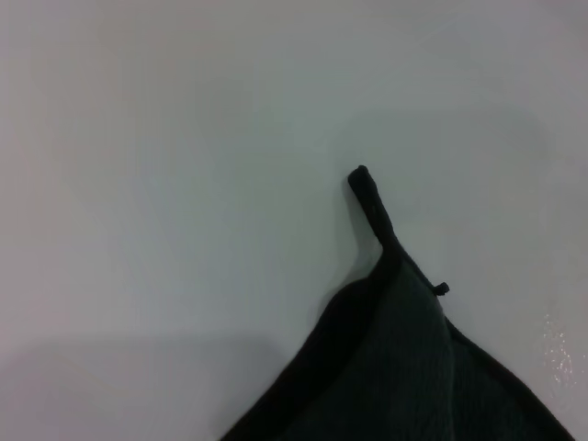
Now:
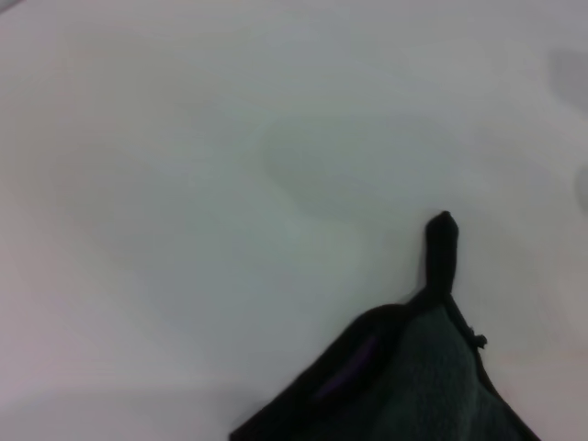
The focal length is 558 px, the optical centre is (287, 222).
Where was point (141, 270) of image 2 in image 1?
[421, 24]
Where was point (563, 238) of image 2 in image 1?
out of view
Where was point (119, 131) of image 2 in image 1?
out of view
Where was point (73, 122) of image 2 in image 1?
out of view
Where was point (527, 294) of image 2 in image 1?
out of view
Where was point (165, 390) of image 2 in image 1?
[439, 100]
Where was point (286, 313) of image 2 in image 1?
[530, 77]
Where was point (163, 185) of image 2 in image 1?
out of view
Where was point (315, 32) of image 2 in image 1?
out of view
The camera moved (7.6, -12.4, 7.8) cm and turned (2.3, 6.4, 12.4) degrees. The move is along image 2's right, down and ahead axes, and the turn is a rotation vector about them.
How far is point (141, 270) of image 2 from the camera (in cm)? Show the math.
In image 1: (421, 24)
Lens distortion: small
Without the rotation = (421, 24) rotated by (-2.3, -6.4, -12.4) degrees = (314, 35)
Disparity in y = 35 − 270 = -235 px
Pixels from centre = 35 − 222 = -187 px
Depth = (focal length × move down − pixels from centre × move ahead) / disparity = (558 × (-12.4) − (-187) × 7.8) / (-235) = (-6919.2 − (-1458.6)) / (-235) = -5460.6 / (-235) = 23.2 cm
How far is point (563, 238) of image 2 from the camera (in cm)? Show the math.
In image 1: out of view, so can't triangulate
Estimated depth ≈ 27.2 cm
